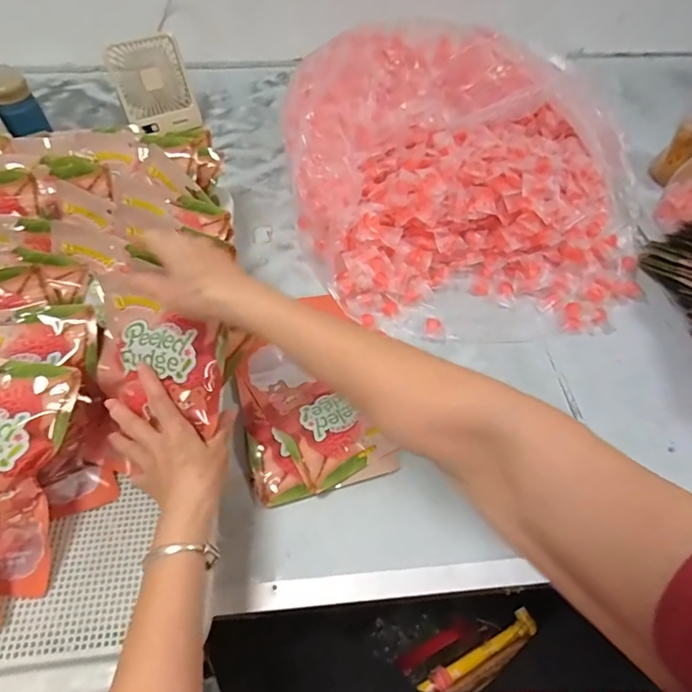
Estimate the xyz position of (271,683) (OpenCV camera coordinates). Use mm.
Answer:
(-77, 351, 475)

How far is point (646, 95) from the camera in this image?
1.03 m

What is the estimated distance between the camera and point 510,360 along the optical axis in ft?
1.97

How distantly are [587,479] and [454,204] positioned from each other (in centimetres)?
50.4

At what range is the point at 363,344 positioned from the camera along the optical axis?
314mm

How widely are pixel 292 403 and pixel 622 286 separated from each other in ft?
1.63

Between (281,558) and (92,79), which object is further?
(92,79)

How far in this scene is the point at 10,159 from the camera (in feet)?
1.88

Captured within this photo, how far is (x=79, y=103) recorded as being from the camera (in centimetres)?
96.5

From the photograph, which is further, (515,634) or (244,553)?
(515,634)

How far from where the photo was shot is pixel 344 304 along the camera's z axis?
63.2cm

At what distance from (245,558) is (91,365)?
9.86 inches

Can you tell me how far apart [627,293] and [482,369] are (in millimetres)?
258

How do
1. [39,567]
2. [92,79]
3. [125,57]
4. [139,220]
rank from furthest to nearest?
[92,79] > [125,57] > [139,220] > [39,567]

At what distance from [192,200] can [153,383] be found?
0.24m

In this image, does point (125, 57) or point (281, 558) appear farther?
point (125, 57)

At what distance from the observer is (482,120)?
0.70m

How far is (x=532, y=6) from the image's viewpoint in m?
1.13

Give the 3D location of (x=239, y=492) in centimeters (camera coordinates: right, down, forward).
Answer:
(-11.5, 15.8, 49.1)

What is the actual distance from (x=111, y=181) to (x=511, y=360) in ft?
1.83

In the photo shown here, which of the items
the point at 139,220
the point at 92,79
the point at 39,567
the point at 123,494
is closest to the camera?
the point at 39,567

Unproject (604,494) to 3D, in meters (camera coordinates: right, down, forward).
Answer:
(0.136, 0.078, 0.241)

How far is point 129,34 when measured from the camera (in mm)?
1013
